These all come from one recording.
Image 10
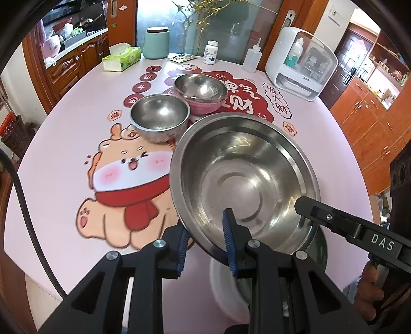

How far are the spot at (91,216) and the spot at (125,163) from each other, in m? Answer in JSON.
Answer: {"value_m": 0.116}
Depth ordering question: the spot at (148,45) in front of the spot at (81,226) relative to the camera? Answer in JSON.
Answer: {"value": false}
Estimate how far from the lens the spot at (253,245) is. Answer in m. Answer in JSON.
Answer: {"value_m": 0.075}
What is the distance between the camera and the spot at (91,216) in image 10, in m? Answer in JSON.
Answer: {"value_m": 0.204}
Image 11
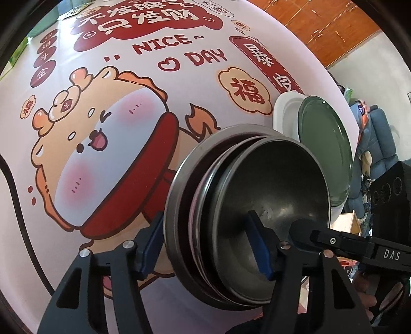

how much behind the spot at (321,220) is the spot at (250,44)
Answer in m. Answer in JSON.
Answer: {"value_m": 0.127}
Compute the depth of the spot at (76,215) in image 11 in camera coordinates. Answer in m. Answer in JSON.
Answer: {"value_m": 0.106}
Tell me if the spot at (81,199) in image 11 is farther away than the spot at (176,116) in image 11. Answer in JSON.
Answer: {"value": false}
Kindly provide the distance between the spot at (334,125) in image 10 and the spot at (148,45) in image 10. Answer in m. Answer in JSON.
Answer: {"value_m": 0.878}
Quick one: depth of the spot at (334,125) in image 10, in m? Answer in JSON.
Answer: {"value_m": 0.527}
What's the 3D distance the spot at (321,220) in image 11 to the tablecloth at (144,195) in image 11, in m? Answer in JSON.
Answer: {"value_m": 0.162}
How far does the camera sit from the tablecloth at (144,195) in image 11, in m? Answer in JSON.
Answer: {"value_m": 0.131}
